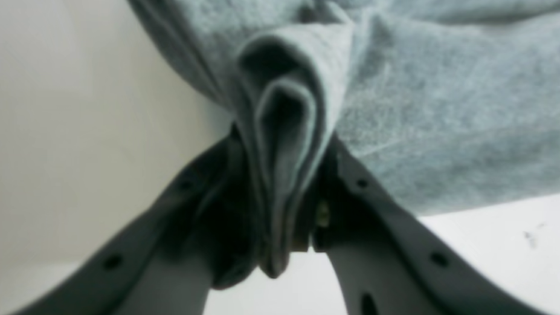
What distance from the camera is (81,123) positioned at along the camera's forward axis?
0.388 feet

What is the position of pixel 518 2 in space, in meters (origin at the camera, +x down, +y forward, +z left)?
(-0.071, 0.148, -0.109)

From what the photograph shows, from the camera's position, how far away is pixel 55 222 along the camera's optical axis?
4.72 inches

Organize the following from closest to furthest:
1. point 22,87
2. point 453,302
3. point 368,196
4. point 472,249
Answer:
1. point 453,302
2. point 368,196
3. point 22,87
4. point 472,249

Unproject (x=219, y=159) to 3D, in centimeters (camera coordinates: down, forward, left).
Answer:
(0.1, 9.6, 1.8)

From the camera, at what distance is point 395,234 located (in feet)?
0.222

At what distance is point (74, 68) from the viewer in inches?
4.58

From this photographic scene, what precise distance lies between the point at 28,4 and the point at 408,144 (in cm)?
15.3

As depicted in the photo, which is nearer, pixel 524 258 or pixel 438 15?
pixel 438 15

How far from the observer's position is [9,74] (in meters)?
0.112

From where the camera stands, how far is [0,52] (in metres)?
0.111

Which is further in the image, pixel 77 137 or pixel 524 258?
pixel 524 258

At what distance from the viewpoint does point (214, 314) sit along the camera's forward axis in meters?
0.148

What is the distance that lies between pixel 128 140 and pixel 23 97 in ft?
0.123

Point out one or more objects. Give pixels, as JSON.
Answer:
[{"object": "plain heather-grey soft knit T-shirt", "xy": [430, 83]}]

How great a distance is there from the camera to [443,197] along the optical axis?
5.95 inches

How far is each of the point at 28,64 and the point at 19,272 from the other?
0.247 ft
